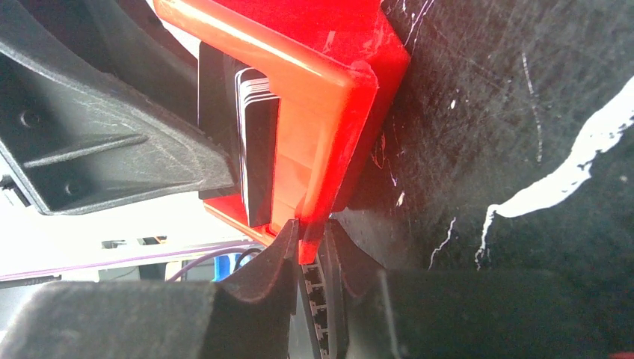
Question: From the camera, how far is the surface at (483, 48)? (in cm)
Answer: 7.9 centimeters

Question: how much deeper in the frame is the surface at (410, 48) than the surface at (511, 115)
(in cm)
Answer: 3.8 centimeters

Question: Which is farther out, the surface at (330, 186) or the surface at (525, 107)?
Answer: The surface at (330, 186)

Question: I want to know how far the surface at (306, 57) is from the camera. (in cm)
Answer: 8.3 centimeters

